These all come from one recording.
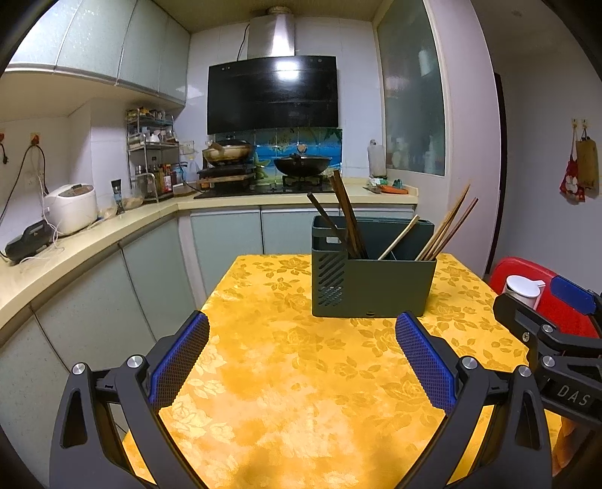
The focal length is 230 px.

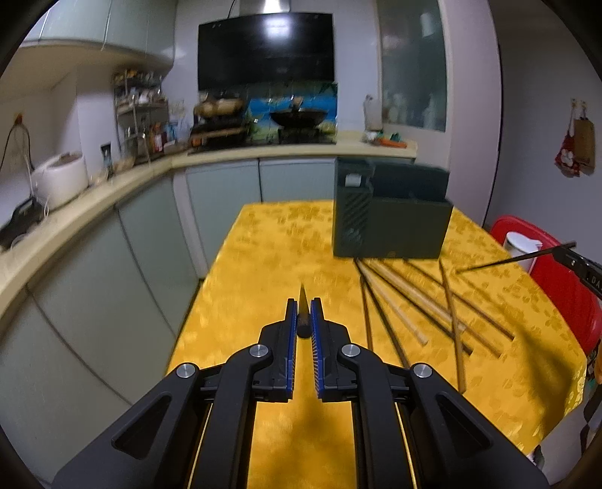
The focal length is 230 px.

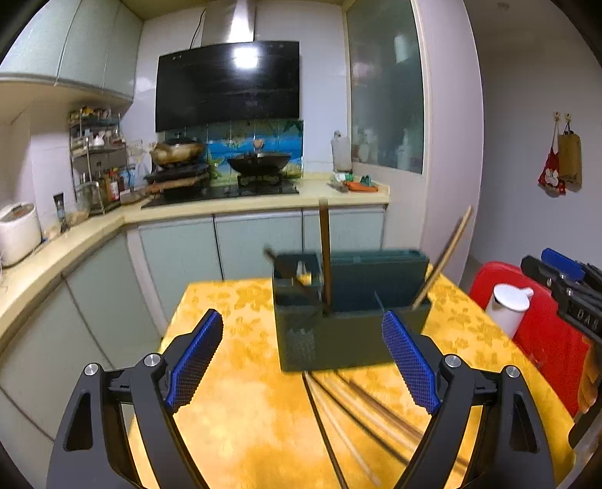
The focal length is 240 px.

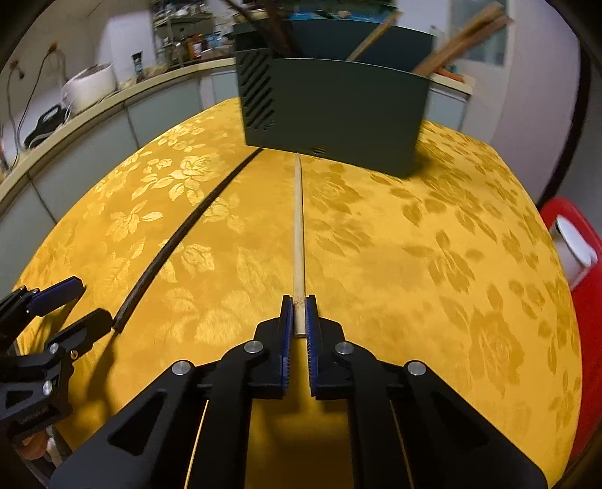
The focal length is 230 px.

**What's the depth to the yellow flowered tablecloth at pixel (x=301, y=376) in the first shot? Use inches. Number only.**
10.9

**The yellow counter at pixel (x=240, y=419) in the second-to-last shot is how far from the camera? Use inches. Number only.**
9.2

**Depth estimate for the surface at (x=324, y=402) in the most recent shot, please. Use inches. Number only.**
3.8

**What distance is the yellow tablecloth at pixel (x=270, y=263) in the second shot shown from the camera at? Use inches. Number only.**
15.6

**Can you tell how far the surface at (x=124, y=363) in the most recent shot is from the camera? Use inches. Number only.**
3.9

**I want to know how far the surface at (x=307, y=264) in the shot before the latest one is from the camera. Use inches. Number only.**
12.5

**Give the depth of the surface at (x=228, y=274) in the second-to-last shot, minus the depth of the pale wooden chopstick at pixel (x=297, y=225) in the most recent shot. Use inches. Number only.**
33.1

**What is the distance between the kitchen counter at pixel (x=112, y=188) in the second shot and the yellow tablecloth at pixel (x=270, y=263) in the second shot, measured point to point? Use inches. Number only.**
26.7

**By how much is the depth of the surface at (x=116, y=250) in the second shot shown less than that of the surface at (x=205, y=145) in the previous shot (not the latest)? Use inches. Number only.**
20.0

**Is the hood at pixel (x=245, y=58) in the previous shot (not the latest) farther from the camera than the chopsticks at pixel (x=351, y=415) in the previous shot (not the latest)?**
yes

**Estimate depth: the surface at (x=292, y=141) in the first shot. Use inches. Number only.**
56.8

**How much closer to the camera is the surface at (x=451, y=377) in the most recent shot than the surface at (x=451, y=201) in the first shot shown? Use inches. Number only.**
25.9

